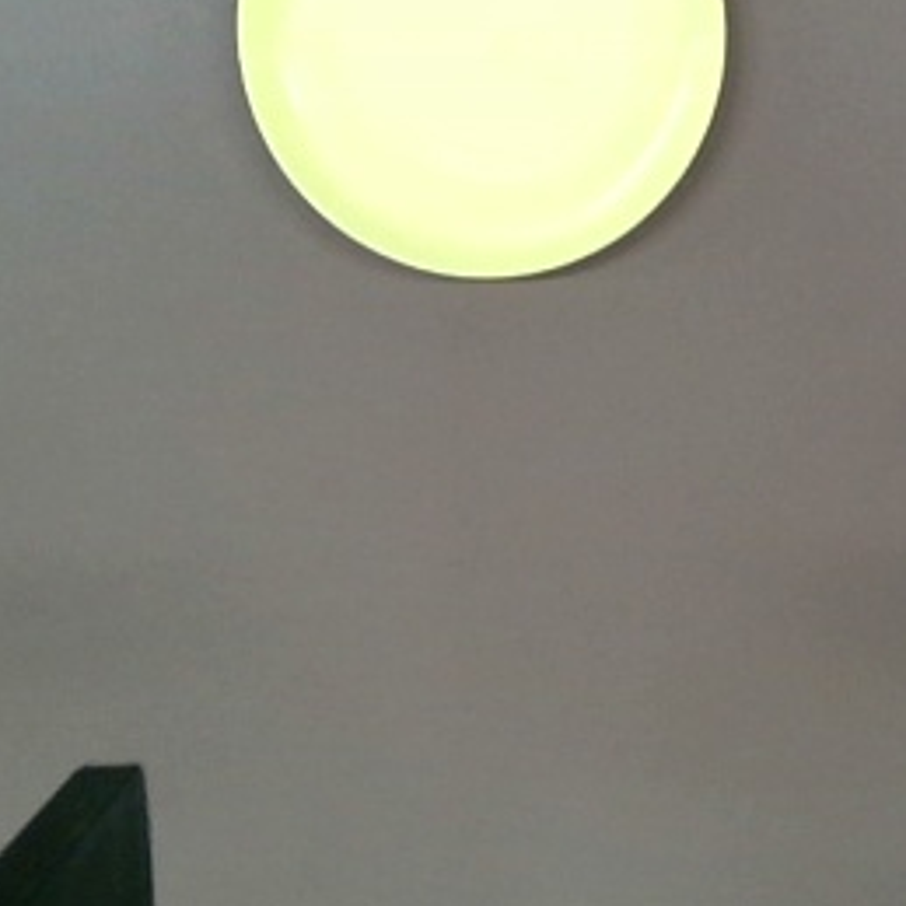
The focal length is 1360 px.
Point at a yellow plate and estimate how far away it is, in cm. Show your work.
Location: (484, 33)
Edge pixels: (239, 29), (722, 29)
Size in pixels = 722 - 239 = 483 px
Actual size ≈ 18.3 cm
Distance from the camera = focal length * actual size / size in pixels = 1360 * 18.3 / 483 = 51.5 cm
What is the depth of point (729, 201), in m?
0.538
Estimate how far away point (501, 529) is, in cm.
56.2
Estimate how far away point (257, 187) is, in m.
0.539
